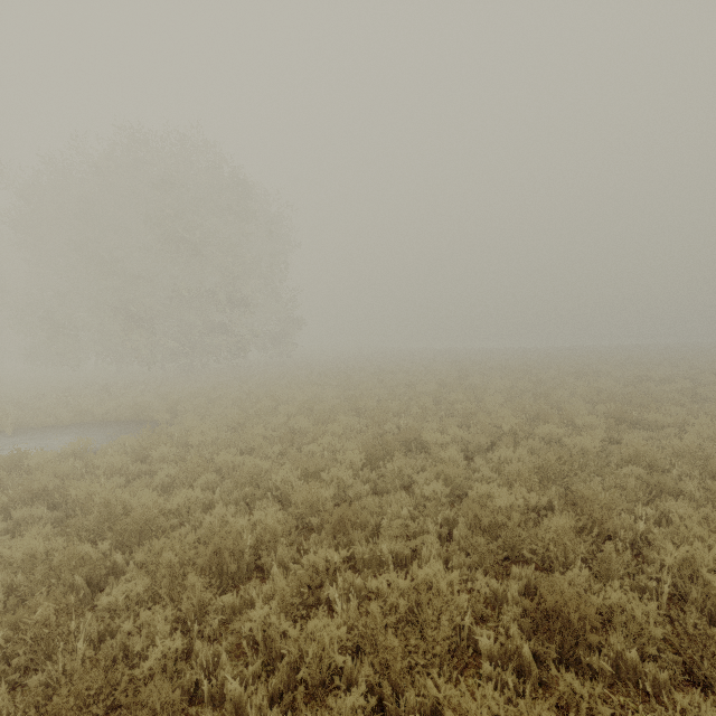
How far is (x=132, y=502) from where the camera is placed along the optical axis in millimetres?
5664

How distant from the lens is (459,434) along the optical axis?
8.66m

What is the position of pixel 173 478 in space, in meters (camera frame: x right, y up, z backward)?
(-4.03, -2.64, -7.85)

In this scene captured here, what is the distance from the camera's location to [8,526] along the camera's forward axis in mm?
5812

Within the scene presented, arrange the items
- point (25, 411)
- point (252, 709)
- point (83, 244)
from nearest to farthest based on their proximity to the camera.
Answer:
point (252, 709) → point (25, 411) → point (83, 244)

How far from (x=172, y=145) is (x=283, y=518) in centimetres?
2803

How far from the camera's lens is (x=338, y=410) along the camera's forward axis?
1224cm

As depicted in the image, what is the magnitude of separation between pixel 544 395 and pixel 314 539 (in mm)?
10380

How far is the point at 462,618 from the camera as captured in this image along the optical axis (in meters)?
3.41

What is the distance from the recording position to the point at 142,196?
25328mm

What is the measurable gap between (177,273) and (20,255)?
83.6 ft

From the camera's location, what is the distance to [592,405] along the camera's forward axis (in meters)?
12.7

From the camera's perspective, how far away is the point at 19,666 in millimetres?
3357

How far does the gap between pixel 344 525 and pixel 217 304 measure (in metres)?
19.2

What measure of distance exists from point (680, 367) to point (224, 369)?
2931 centimetres

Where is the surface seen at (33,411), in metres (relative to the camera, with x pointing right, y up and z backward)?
(-13.39, -2.19, -14.75)

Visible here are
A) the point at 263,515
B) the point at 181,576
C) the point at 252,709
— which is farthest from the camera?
the point at 263,515

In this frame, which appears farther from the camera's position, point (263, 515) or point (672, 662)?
point (263, 515)

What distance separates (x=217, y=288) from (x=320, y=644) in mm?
23120

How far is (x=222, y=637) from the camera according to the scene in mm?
3721

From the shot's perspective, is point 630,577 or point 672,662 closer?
point 672,662

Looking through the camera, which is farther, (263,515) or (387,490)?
(387,490)

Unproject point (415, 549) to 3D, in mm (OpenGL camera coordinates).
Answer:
(818, -2724, -5082)
